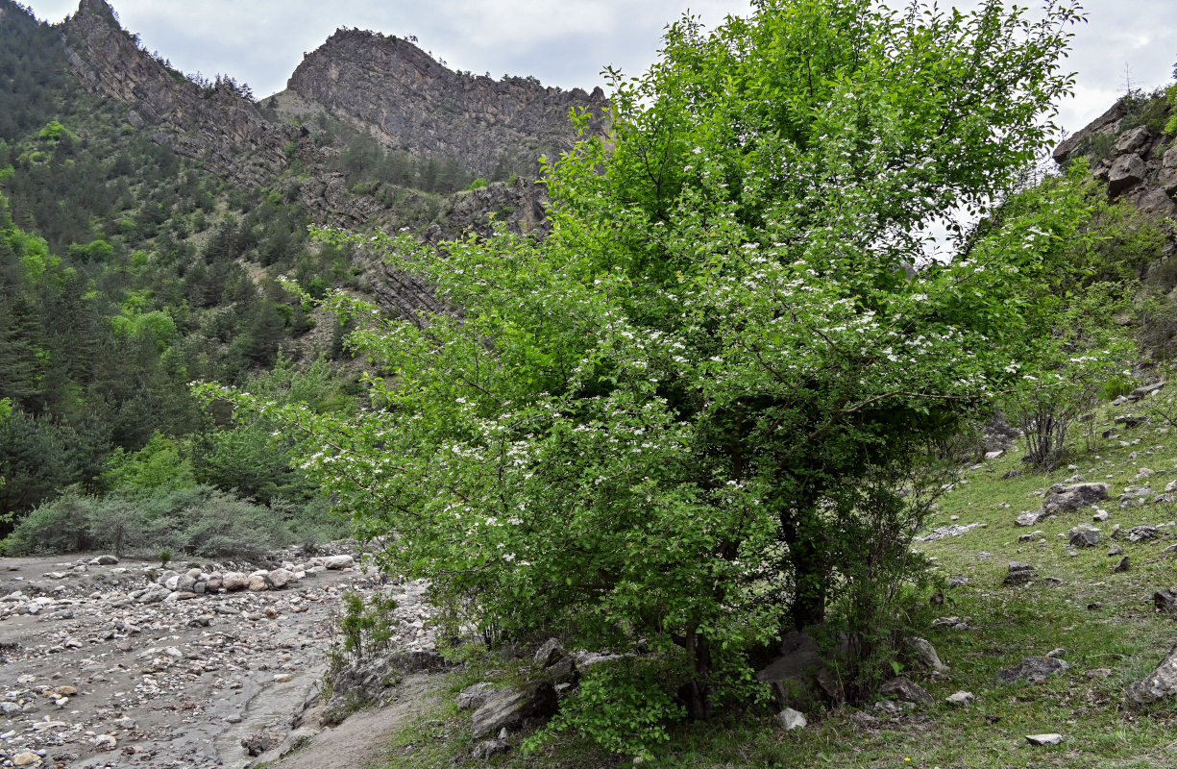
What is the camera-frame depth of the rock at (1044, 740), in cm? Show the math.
Opposite edges: (1027, 740), (1063, 738)
Actual size across the line of sight ≈ 28.7 cm
Apparent size = sqrt((1063 - 1027)^2 + (740 - 738)^2) = 36 px
Focal length ≈ 620 px
Depth = focal length * actual size / apparent size = 620 * 28.7 / 36 = 494.3 cm
